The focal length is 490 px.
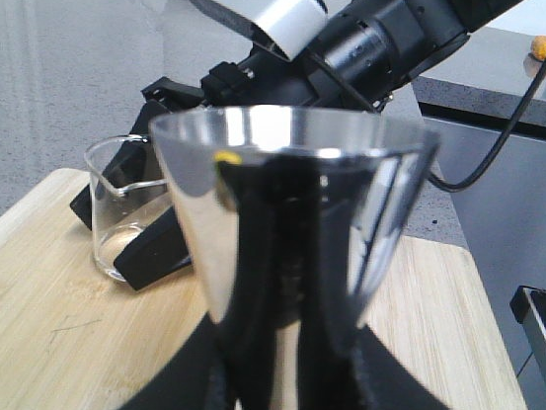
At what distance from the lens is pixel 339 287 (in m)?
0.07

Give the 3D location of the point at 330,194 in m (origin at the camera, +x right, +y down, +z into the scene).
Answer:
(0.007, -0.001, 0.060)

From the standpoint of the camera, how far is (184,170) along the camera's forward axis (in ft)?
0.22

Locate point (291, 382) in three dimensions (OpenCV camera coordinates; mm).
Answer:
(3, 29, 81)

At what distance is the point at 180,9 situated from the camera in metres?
0.85

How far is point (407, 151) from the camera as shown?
0.07 meters

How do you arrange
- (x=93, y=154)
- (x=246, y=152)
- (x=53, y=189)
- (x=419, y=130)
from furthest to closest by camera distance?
1. (x=53, y=189)
2. (x=93, y=154)
3. (x=419, y=130)
4. (x=246, y=152)

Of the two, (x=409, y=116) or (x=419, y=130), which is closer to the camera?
(x=419, y=130)

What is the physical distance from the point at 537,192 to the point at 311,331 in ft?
2.82

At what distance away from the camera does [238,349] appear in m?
0.08

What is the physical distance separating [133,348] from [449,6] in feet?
0.80

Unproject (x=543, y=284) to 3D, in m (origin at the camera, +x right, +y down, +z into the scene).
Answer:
(0.501, 0.146, 0.905)

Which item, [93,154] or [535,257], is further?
[535,257]

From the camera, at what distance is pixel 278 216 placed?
0.06 meters

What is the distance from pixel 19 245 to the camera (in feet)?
0.85

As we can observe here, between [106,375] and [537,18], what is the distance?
135.4cm

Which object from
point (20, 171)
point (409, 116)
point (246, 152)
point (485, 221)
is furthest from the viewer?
point (485, 221)

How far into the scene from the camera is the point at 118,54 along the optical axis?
59.8 centimetres

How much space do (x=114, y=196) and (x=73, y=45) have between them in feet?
1.49

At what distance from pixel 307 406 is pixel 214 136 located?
0.172 feet

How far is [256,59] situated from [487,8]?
134 millimetres

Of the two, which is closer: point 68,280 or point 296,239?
point 296,239

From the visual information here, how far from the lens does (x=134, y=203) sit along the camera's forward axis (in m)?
0.22
